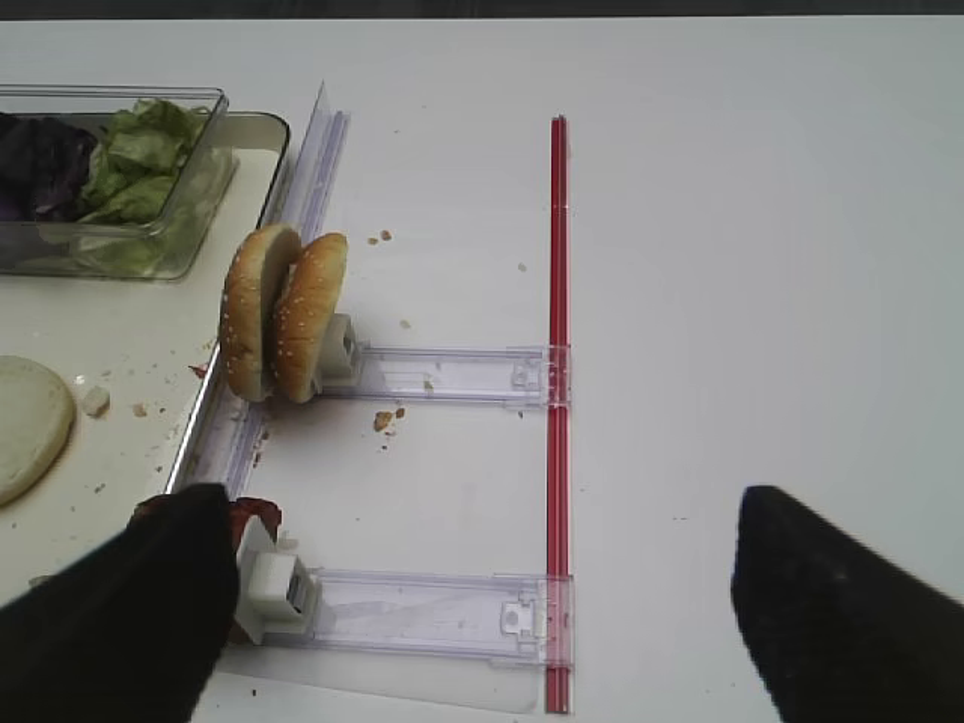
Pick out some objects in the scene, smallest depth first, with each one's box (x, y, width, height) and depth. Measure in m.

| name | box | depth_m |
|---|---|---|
| red strip | [545, 116, 24, 598] | 0.311 |
| sesame burger bun | [218, 224, 83, 178] | 0.333 |
| sesame burger bun | [273, 233, 75, 171] | 0.340 |
| round beige patty | [0, 355, 75, 150] | 0.390 |
| clear plastic container | [0, 86, 235, 194] | 0.465 |
| green lettuce | [72, 99, 163, 177] | 0.472 |
| purple leafy vegetable | [0, 113, 96, 108] | 0.487 |

